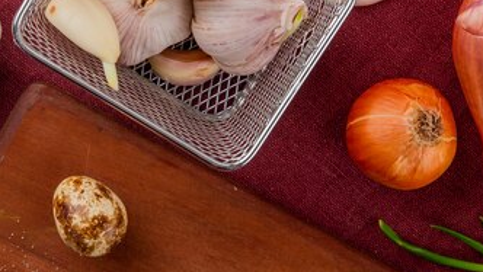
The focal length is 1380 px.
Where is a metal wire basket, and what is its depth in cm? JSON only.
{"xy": [224, 96], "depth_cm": 53.2}
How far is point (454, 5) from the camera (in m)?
0.557
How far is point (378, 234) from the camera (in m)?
0.555
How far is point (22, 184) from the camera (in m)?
0.521
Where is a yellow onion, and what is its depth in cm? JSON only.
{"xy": [402, 134], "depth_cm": 52.2}
